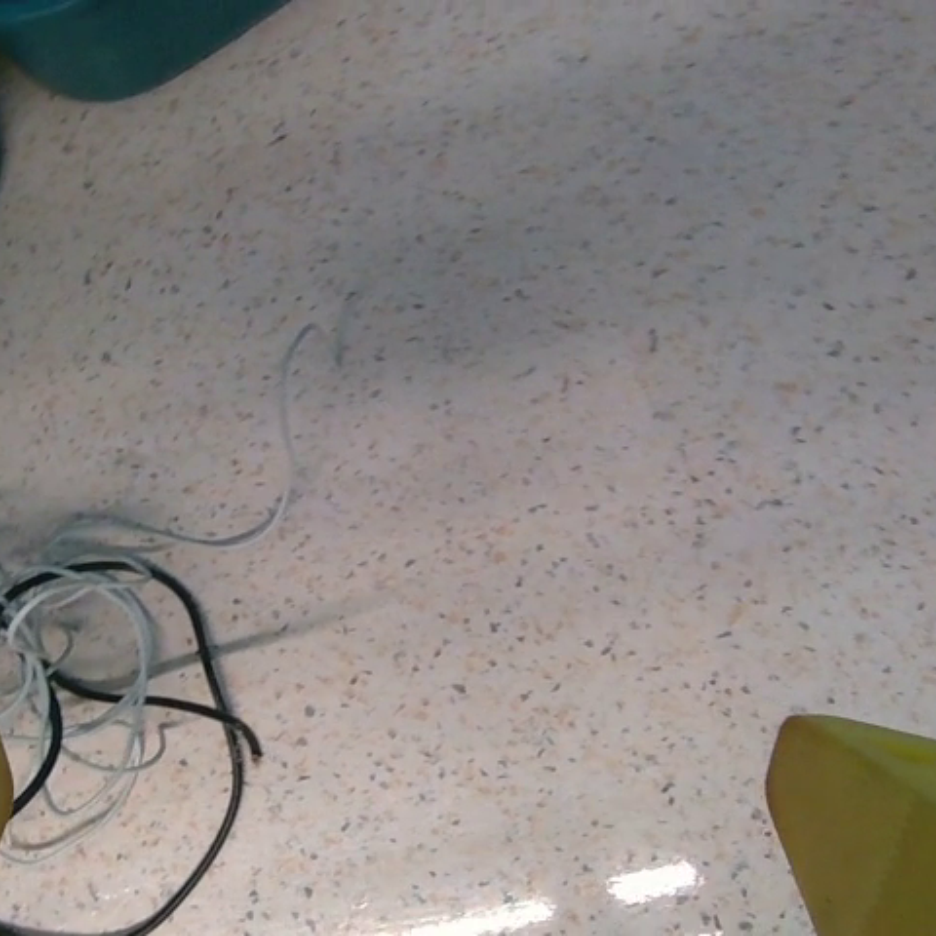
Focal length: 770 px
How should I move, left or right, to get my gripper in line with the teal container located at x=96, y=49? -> From what I can see, left.
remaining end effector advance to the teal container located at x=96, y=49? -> Something like 213 mm.
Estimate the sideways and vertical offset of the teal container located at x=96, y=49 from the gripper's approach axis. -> The gripper should go 93 mm to the left and 88 mm up.
